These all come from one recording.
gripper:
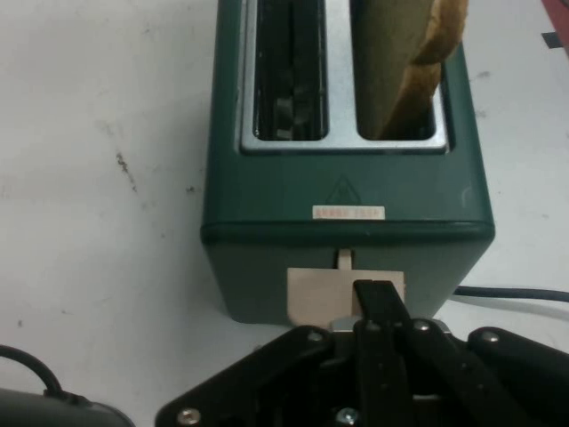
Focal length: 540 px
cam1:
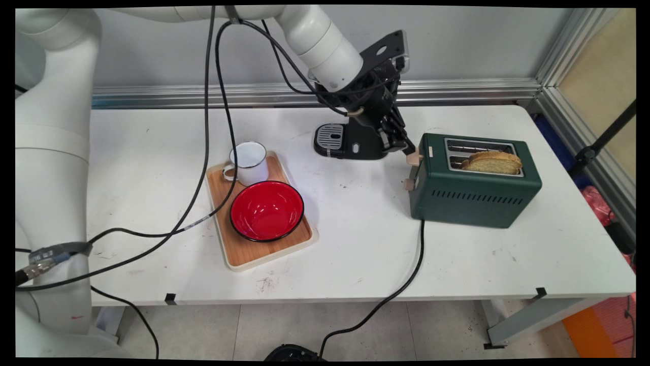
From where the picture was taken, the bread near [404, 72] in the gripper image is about 24 cm away.
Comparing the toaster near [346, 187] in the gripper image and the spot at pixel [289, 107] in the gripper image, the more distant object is the spot at pixel [289, 107] in the gripper image.
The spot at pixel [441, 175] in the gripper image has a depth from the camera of 23 cm.
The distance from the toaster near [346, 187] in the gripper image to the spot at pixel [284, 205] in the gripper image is 3 cm.
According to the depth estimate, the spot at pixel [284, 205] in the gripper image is 23 cm from the camera.
